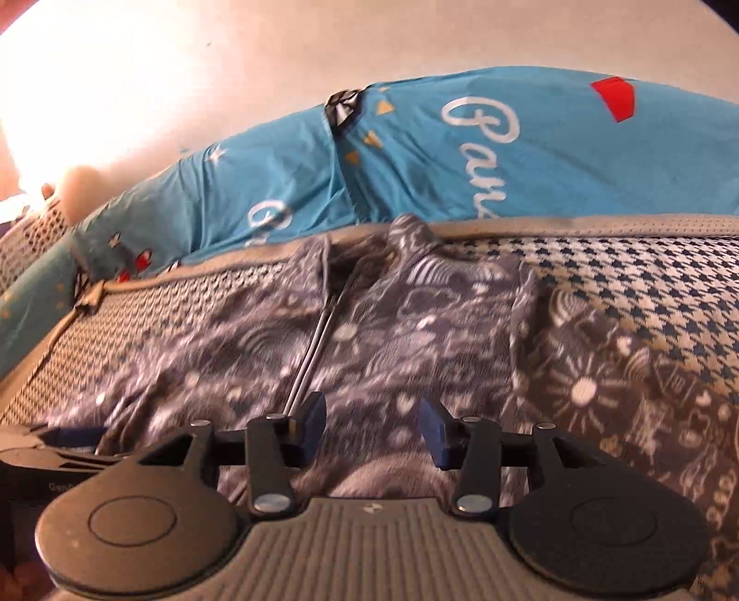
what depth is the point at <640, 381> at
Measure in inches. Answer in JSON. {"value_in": 6.6}
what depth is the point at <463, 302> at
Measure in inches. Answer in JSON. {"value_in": 10.3}
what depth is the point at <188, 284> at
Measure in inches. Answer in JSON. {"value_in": 19.1}
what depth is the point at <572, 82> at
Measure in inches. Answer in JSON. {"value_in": 10.8}
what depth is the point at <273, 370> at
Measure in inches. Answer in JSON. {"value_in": 10.6}
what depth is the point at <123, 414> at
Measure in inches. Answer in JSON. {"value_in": 9.5}
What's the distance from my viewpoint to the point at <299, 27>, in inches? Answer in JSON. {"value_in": 13.9}
